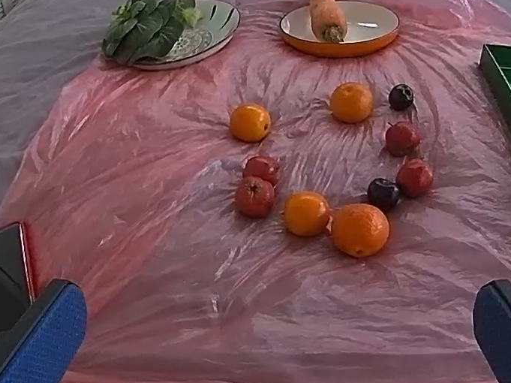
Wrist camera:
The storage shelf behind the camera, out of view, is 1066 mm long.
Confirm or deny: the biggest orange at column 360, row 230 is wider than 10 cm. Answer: no
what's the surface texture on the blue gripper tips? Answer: fine woven, fabric-like
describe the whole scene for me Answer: Orange, red and dark round fruits are scattered on a surface covered with crinkled, translucent pinkish plastic. Behind them are a plate with leafy greens and another with a carrot. Blue gripper tips show at the lower corners, with part of a green container at the right edge.
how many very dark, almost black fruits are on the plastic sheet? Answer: two
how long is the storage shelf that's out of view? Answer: The storage shelf is 1066 mm long.
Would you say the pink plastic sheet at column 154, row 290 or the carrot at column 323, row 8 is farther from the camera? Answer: carrot
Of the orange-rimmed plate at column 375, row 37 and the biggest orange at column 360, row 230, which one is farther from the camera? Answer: orange-rimmed plate
